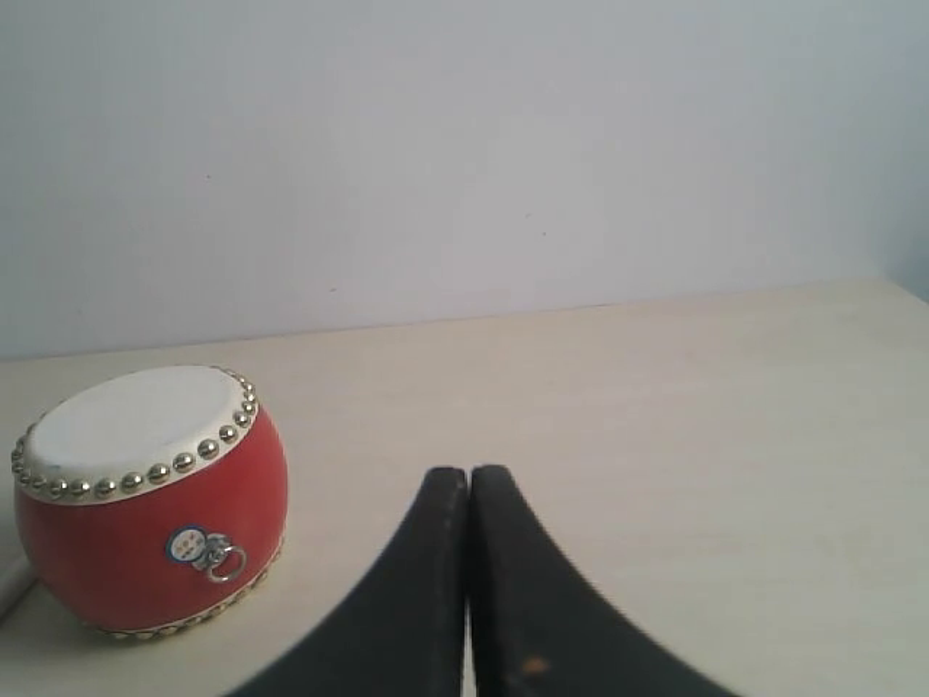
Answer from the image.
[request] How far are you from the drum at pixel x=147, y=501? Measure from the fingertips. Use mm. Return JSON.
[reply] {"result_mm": 269}
